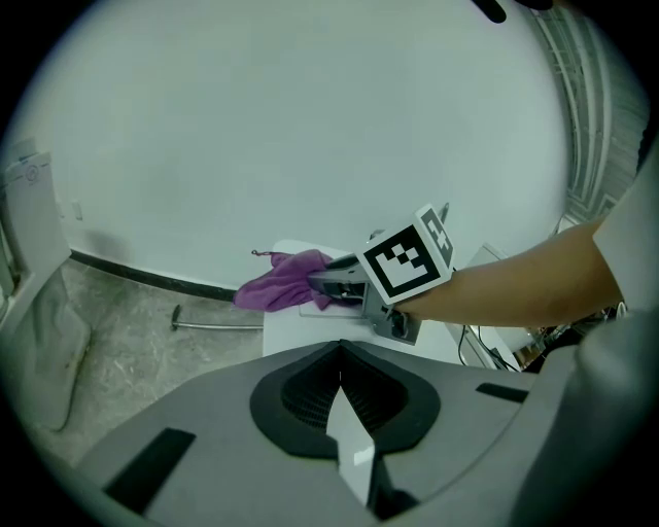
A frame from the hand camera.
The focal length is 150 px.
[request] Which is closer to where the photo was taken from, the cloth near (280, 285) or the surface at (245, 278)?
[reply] The nearer one is the cloth near (280, 285).
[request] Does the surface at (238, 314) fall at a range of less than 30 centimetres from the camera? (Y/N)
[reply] N
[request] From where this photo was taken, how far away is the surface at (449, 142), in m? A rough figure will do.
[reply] About 0.45 metres.
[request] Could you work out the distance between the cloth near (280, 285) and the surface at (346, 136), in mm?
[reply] ~491 millimetres
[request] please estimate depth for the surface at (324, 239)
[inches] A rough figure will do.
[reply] 25 inches or so.
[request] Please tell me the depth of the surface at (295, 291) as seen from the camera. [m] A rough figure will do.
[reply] Its depth is about 0.24 metres.
